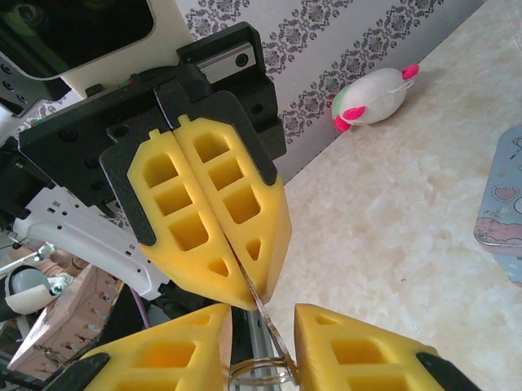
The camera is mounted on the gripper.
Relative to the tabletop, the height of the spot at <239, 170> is 28.1 cm.
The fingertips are 25.6 cm off the tabletop.
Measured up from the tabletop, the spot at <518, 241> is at 7.4 cm.
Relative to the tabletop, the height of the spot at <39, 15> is 35.0 cm.
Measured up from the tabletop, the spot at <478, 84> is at 0.0 cm.
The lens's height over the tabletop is 31.7 cm.
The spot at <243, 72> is 29.6 cm above the tabletop.
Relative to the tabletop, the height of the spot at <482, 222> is 7.5 cm.
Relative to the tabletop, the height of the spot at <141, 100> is 31.9 cm.
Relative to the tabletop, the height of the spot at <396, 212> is 0.0 cm.
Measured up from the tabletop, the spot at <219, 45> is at 31.1 cm.
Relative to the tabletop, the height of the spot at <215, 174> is 28.7 cm.
